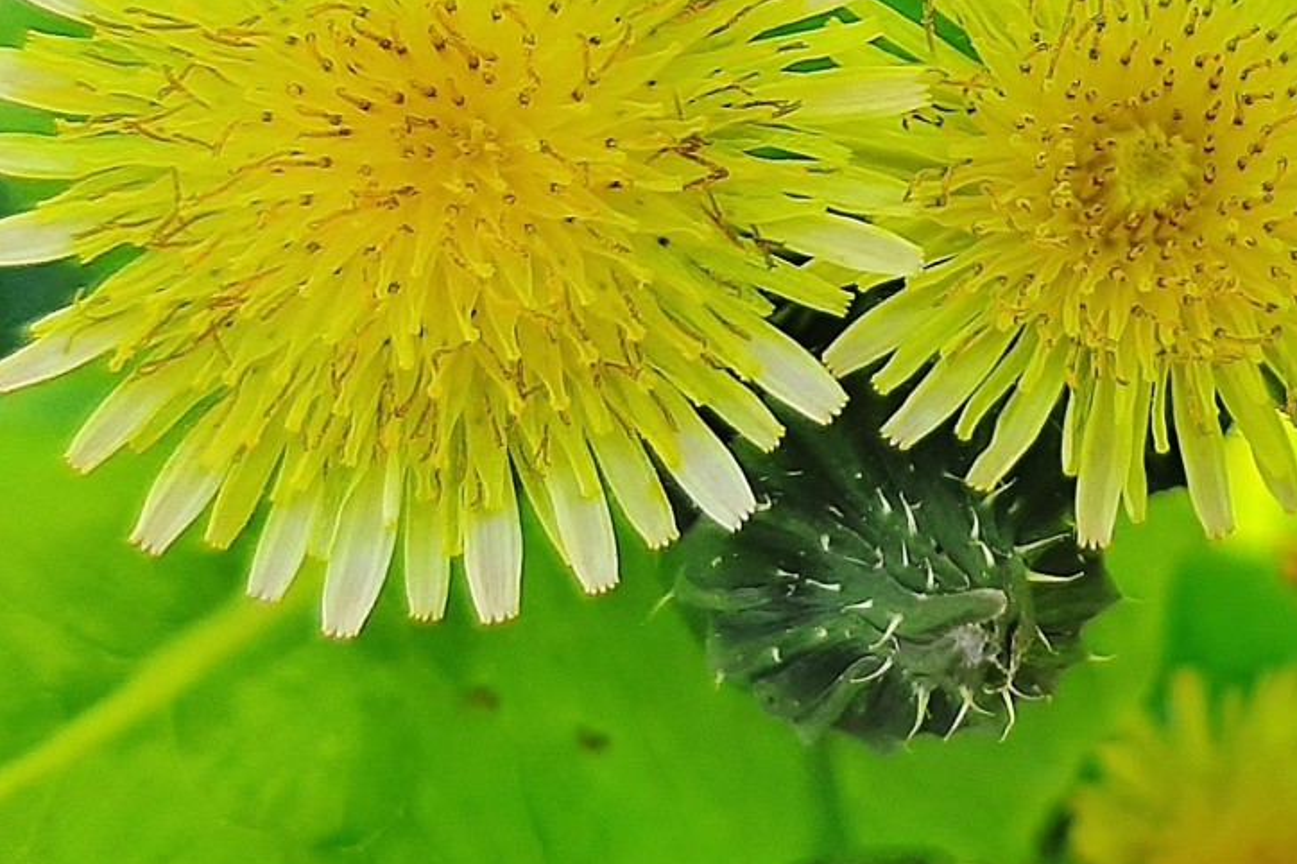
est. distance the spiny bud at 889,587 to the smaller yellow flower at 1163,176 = 0.6 inches.
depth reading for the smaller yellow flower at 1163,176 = 2.9 inches.
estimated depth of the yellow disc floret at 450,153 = 2.9 inches.
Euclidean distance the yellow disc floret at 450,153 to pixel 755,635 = 0.7 inches.
